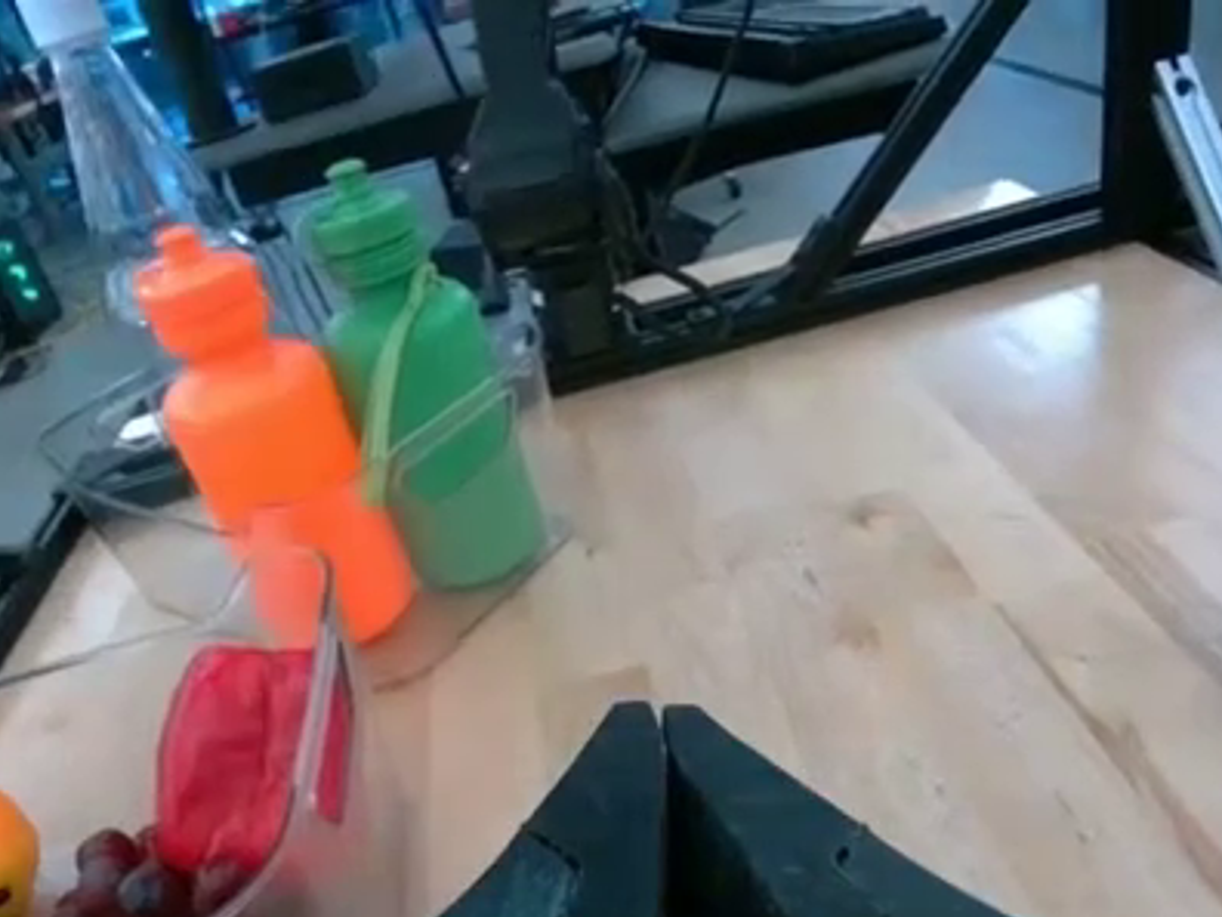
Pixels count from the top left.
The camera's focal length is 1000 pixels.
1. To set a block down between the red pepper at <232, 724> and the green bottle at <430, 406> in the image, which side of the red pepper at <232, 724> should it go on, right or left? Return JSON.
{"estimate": "right"}
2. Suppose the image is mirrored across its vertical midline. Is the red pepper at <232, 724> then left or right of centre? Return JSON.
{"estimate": "right"}
